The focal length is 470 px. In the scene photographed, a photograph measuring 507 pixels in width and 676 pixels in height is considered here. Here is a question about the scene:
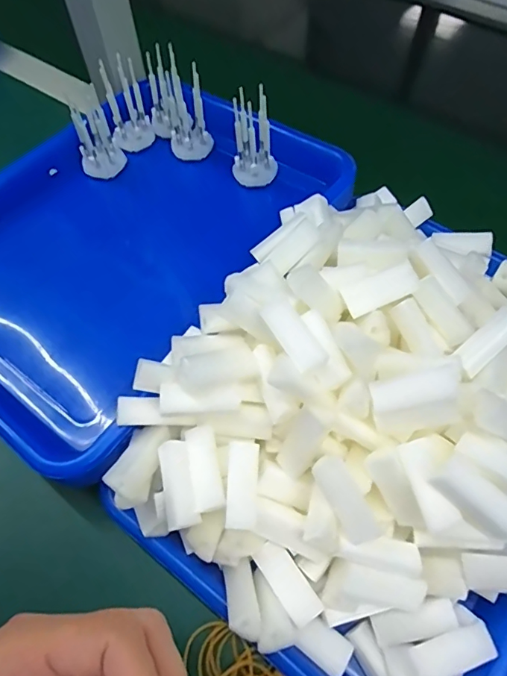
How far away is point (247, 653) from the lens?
27.0 cm

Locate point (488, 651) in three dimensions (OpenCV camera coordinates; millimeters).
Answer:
(122, 162, 244)

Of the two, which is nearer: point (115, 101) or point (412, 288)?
point (412, 288)

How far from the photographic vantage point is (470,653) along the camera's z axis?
24.2cm

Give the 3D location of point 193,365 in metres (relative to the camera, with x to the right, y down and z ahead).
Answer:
(-0.032, 0.015, 0.255)

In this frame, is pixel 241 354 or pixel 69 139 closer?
pixel 241 354

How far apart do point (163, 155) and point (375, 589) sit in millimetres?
410

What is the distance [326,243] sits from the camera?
12.36 inches

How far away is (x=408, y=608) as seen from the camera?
258mm

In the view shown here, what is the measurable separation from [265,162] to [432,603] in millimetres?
344

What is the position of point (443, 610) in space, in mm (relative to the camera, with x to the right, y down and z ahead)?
(103, 148, 256)

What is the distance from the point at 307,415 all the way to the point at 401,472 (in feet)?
0.187

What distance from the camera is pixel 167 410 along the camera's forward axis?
0.844 ft

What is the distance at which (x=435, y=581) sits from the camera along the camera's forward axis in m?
0.261

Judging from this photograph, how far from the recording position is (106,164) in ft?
1.414

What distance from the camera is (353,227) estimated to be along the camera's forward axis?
337 mm

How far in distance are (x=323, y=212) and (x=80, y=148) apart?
0.235 m

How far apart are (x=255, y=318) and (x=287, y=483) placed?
96 millimetres

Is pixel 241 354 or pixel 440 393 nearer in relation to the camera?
pixel 440 393

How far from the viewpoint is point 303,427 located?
0.868 ft

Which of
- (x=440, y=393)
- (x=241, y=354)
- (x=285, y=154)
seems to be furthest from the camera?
(x=285, y=154)

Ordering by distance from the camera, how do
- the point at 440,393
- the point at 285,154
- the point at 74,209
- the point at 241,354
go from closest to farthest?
the point at 440,393, the point at 241,354, the point at 285,154, the point at 74,209

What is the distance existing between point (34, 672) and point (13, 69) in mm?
698
